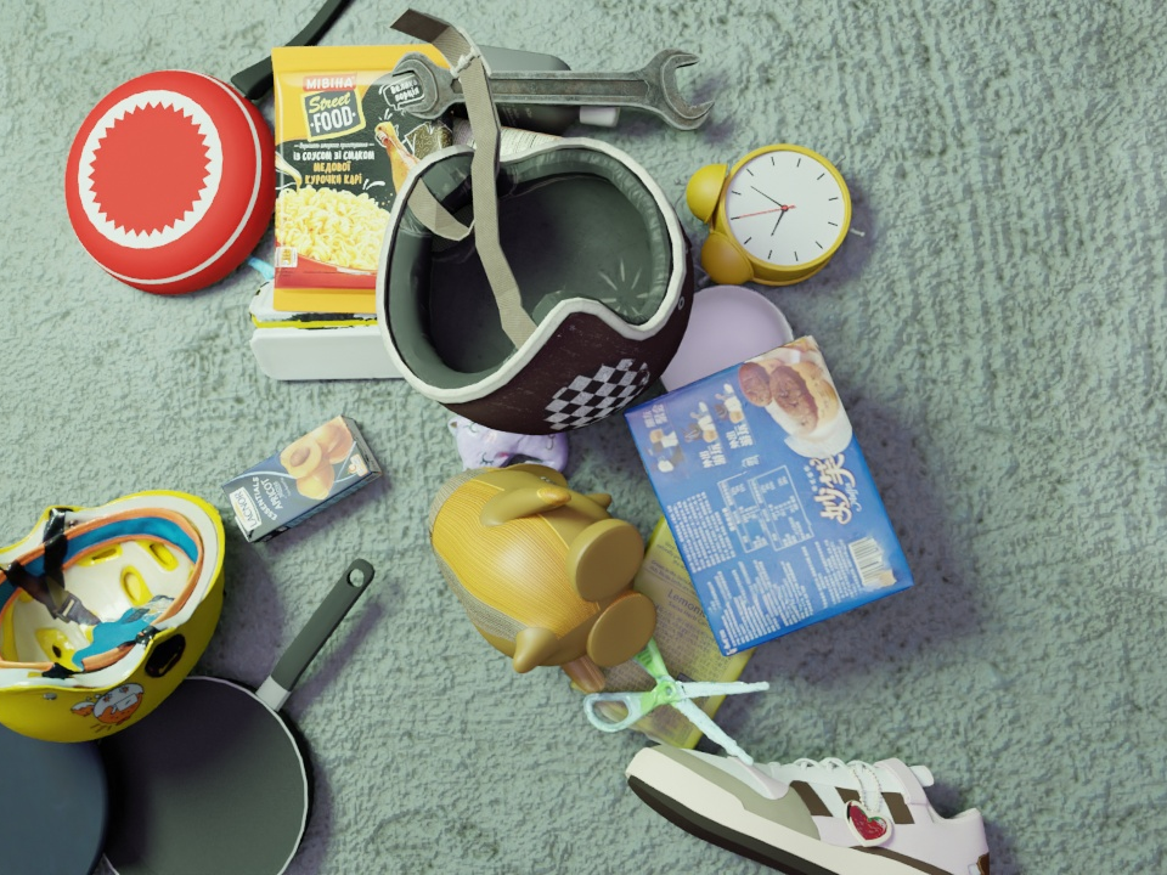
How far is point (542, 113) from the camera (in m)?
0.94
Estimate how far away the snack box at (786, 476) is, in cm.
86.4
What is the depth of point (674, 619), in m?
0.91
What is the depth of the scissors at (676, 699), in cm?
86.8
